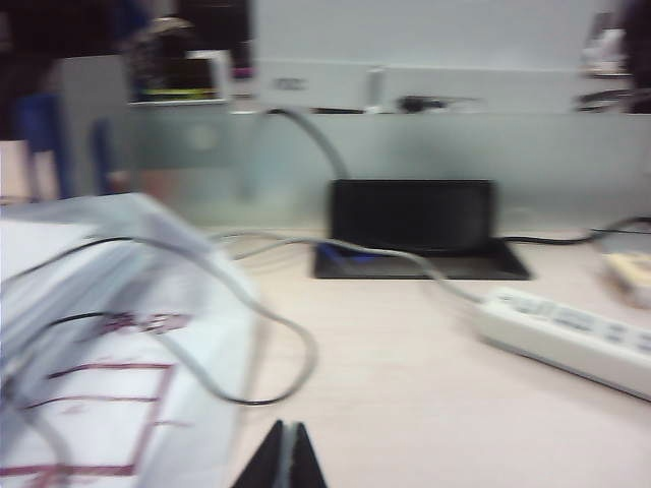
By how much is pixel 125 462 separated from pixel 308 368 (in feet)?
0.51

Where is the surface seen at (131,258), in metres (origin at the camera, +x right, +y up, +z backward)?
(-0.190, -0.013, -0.436)

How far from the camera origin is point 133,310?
41.8 cm

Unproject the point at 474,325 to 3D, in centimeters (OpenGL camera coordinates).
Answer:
(13.7, -7.9, -45.3)

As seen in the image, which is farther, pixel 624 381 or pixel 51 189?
pixel 51 189

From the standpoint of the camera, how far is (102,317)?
0.39 metres

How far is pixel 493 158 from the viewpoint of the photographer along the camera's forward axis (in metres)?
0.63

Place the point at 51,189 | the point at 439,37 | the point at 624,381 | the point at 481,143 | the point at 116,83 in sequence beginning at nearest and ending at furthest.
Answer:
the point at 624,381 < the point at 51,189 < the point at 116,83 < the point at 481,143 < the point at 439,37

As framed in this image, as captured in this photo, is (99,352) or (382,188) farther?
(382,188)

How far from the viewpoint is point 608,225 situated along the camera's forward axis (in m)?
0.66

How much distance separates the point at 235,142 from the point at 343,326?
12.36 inches

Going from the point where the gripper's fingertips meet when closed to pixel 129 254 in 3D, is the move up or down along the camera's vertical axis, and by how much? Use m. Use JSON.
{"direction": "up", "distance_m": 0.029}

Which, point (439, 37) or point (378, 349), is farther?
point (439, 37)

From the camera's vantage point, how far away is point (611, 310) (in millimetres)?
477

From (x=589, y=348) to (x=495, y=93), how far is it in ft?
1.58

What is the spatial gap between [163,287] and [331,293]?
174mm

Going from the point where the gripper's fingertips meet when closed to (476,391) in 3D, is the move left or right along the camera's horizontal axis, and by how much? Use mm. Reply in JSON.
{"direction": "right", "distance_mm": 122}

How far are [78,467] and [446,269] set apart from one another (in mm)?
419

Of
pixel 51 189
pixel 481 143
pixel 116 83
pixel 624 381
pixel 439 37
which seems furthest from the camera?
pixel 439 37

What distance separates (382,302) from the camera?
491 mm

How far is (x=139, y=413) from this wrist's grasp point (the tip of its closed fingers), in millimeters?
262

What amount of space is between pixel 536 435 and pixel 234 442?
0.21 meters

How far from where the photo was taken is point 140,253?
0.45m

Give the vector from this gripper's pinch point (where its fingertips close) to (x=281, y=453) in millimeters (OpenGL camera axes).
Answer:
(-1, -2, 7)

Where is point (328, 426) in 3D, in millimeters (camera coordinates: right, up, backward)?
(-4, -132, -336)

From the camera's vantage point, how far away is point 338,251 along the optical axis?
60.3 centimetres

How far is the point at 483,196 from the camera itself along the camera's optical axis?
0.63 meters
